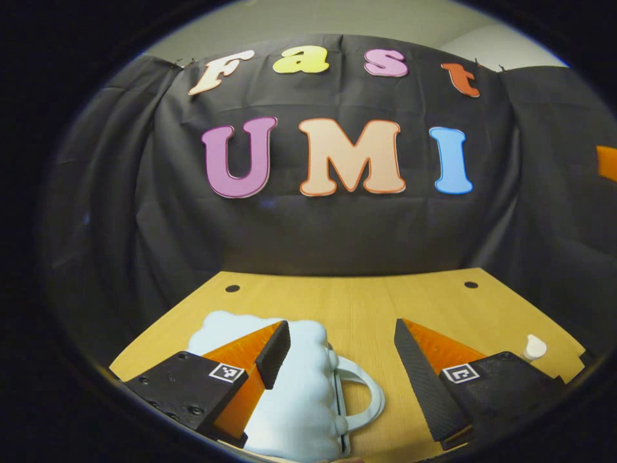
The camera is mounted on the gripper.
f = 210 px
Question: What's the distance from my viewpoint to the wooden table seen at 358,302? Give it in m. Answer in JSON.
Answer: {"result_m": 0.530}

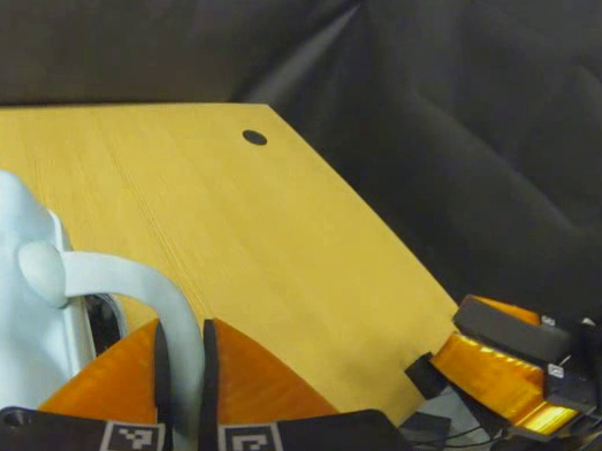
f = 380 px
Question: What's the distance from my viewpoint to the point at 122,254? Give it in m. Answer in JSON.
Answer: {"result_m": 0.401}

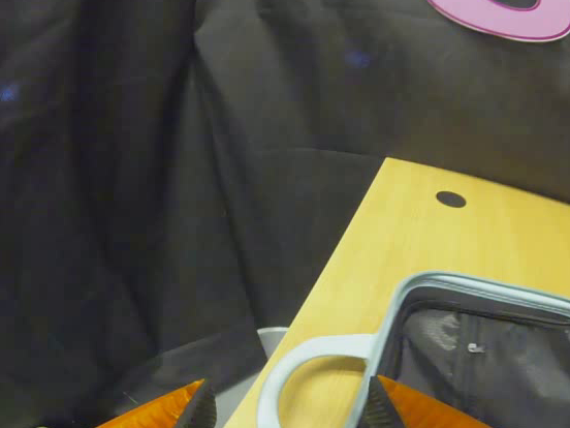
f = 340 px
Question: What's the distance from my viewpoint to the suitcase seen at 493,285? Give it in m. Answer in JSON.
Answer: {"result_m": 0.239}

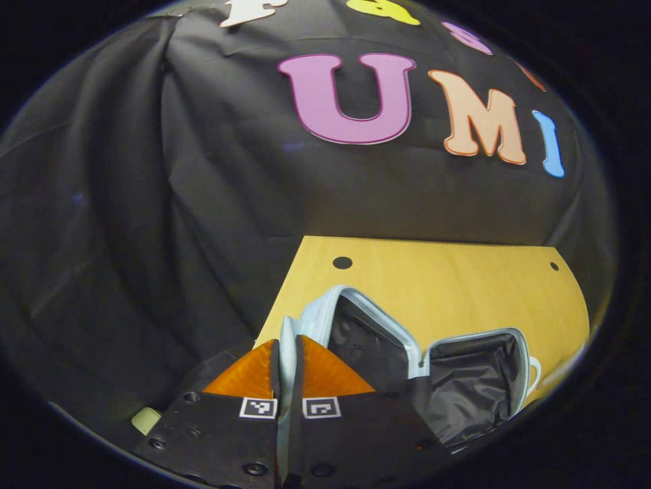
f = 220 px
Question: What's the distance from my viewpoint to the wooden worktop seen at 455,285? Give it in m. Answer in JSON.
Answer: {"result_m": 0.478}

